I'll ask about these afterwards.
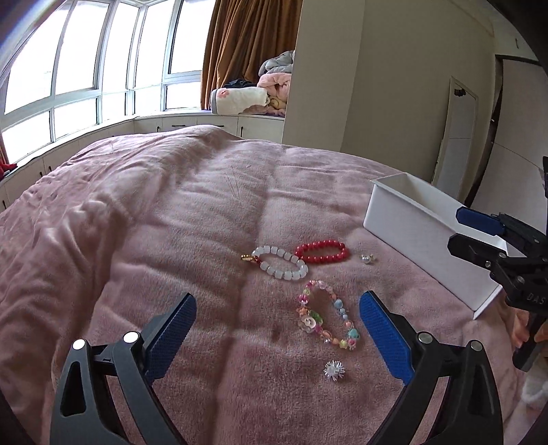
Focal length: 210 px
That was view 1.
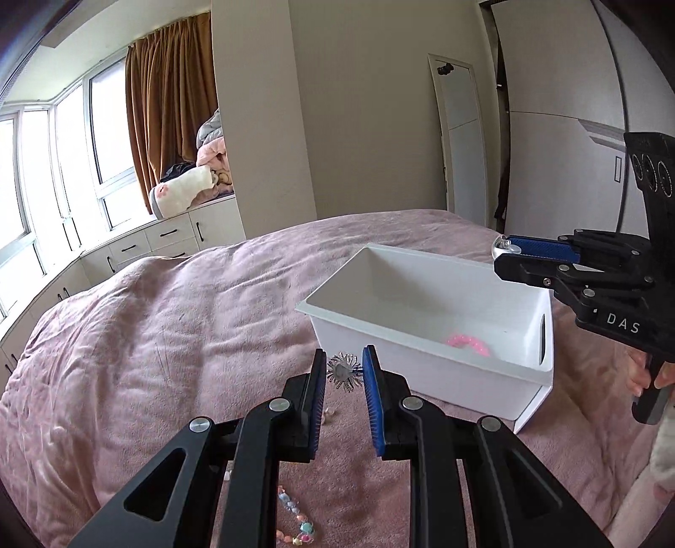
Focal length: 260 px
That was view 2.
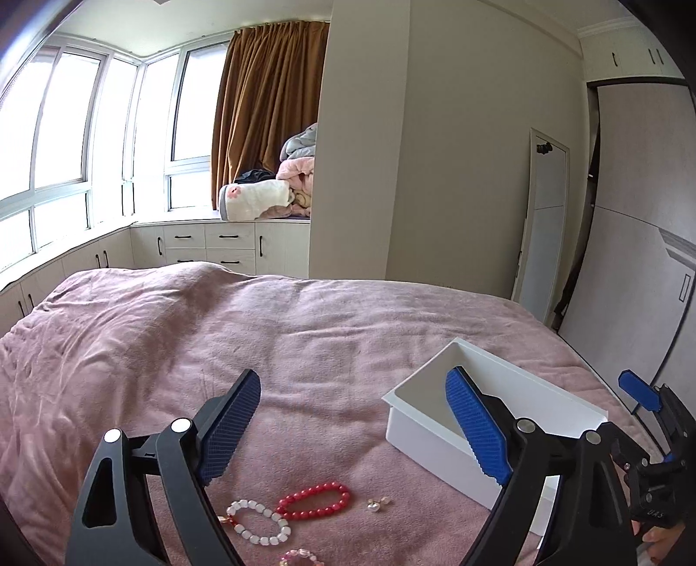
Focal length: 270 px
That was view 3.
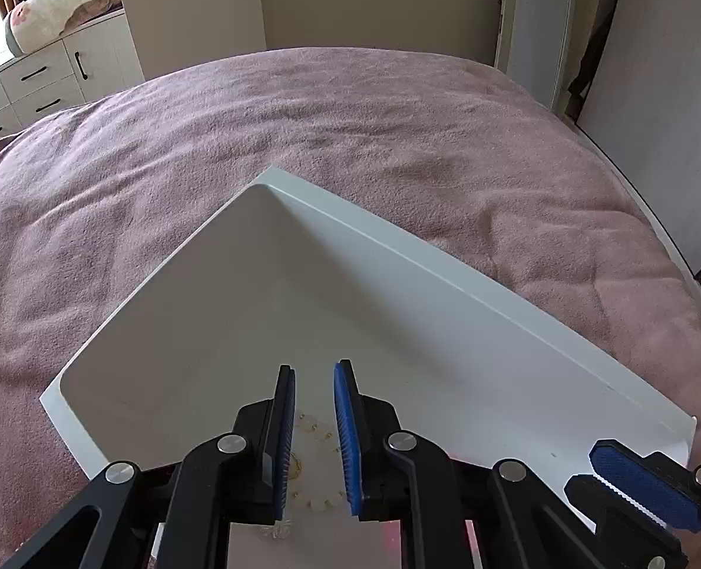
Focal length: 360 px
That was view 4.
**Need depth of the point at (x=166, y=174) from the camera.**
Looks like 313mm.

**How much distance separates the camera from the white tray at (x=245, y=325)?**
Depth: 237mm.

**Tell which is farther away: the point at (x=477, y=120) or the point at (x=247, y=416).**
My answer is the point at (x=477, y=120).

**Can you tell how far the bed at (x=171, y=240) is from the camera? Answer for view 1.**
It's 238mm away.

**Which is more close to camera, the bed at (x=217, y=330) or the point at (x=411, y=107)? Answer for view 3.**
Looks like the bed at (x=217, y=330).

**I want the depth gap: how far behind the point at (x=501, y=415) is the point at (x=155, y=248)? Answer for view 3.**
Roughly 1402mm.

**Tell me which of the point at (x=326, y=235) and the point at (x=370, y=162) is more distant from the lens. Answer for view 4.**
The point at (x=370, y=162).

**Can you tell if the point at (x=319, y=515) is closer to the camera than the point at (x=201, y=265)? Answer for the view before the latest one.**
Yes.

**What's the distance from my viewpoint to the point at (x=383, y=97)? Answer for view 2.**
1087mm, roughly.

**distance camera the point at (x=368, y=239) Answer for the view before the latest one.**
Depth: 1217mm.

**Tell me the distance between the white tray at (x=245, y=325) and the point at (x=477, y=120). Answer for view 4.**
It's about 349mm.

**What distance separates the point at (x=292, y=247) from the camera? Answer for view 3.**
1529mm from the camera.

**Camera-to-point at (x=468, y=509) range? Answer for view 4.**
67mm or so.

